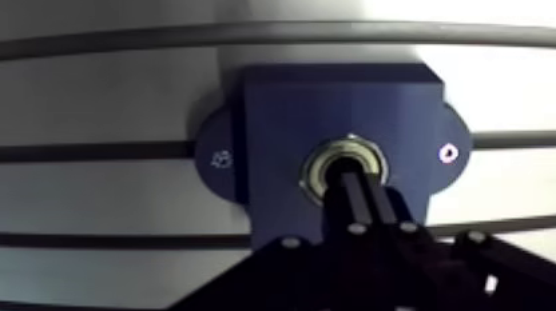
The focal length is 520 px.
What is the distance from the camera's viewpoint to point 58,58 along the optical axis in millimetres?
197

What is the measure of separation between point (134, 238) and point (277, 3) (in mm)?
134

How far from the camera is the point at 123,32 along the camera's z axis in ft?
0.652

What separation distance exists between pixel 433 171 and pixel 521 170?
57 mm

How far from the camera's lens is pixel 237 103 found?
0.668 ft

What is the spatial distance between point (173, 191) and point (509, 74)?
160 millimetres

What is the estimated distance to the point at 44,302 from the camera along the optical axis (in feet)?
0.851

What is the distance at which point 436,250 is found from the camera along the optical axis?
125mm

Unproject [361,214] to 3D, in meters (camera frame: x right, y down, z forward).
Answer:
(0.024, 0.017, 0.149)

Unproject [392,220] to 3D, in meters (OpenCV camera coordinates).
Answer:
(0.033, 0.019, 0.145)

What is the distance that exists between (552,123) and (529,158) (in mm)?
21

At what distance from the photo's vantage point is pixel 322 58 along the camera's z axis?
0.202 m

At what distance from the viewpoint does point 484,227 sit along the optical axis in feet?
0.816

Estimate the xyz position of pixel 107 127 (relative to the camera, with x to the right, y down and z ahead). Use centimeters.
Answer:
(-7.3, -1.2, 21.2)

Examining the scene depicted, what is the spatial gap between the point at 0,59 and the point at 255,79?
0.115m

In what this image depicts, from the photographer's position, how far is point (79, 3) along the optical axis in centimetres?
18.6

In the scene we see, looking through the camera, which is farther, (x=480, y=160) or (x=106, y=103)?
(x=480, y=160)

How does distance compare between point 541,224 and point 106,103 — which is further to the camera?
point 541,224

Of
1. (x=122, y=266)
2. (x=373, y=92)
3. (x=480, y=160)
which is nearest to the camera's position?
(x=373, y=92)

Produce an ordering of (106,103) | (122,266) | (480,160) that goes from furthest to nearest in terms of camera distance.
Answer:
(122,266) → (480,160) → (106,103)

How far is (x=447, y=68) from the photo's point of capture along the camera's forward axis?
0.206 meters

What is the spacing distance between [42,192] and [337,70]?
0.149m
